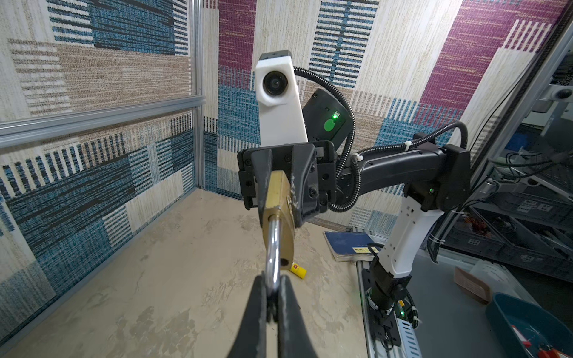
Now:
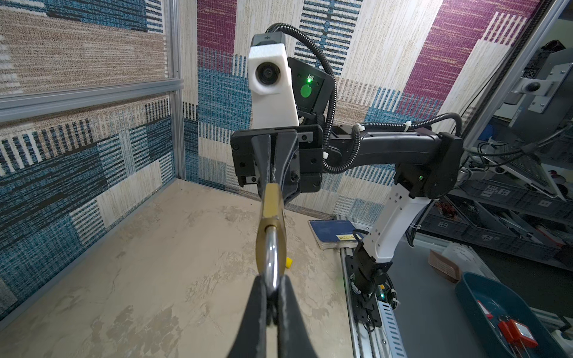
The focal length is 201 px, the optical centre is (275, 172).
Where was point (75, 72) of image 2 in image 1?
[113, 92]
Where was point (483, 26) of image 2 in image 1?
[503, 35]
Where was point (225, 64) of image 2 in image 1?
[243, 80]
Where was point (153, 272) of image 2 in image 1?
[173, 275]
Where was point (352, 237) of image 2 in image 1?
[368, 250]
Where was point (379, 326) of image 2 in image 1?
[398, 345]
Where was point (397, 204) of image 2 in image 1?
[409, 217]
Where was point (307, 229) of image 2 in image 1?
[322, 240]
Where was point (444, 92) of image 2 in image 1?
[464, 101]
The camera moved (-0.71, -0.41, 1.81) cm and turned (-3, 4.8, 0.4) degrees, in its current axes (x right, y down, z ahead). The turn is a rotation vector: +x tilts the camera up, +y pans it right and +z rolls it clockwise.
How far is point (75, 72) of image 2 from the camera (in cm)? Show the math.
In image 1: (113, 92)
Lens distortion: small
With the camera's turn undone = (113, 92) rotated by (3, -4.8, -0.4) degrees = (78, 74)
Shift in x = 78 − 75 = 3 px, too small to triangulate
Depth by eye ≈ 44.0 cm
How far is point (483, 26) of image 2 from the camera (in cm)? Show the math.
In image 1: (503, 35)
Lens distortion: small, but non-square pixels can throw off triangulation
Depth by eye ≈ 53.7 cm
